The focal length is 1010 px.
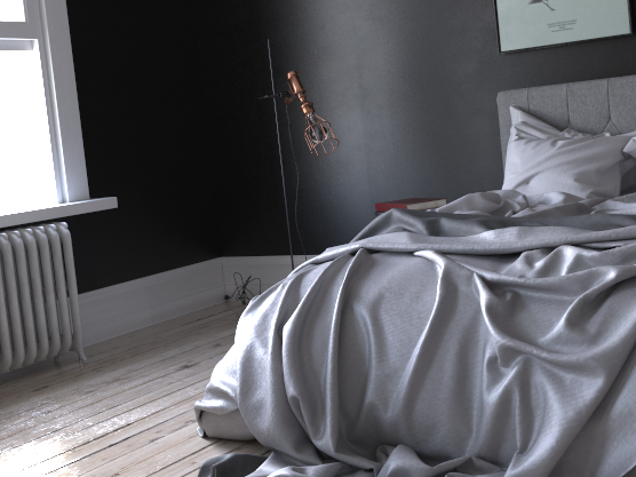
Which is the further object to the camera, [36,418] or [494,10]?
[494,10]

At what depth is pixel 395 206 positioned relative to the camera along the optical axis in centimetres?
585

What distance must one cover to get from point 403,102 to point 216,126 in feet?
5.03

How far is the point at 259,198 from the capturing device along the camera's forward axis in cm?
724

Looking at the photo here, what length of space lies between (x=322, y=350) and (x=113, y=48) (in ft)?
12.0

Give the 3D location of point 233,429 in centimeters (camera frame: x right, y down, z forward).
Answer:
(-32, 73, 391)

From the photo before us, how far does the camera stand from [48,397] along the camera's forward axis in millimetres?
5063

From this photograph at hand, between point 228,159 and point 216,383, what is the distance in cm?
364

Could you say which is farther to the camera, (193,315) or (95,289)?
(193,315)

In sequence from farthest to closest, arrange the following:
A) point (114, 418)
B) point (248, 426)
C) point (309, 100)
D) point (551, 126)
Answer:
point (309, 100) → point (551, 126) → point (114, 418) → point (248, 426)

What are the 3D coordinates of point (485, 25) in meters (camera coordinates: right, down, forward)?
(1.01, -1.29, 6.15)

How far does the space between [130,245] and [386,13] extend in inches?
88.9

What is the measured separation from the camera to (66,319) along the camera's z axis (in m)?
5.70

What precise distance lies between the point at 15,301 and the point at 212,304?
7.00ft

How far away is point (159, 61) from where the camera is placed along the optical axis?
699 cm

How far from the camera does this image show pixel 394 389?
349 centimetres

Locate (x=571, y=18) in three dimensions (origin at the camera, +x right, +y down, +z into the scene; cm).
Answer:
(144, -126, 582)

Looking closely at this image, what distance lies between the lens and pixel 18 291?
5.64 m

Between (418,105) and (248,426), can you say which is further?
(418,105)

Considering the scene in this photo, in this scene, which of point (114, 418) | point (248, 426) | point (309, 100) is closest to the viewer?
point (248, 426)

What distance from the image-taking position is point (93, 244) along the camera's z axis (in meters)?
6.41

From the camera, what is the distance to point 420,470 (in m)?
3.27

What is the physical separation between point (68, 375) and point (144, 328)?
1.21 metres
